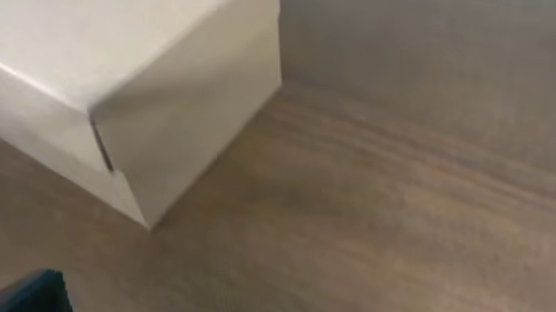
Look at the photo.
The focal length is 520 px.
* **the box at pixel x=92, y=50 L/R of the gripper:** left
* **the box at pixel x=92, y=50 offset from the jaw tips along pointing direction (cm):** 15.2
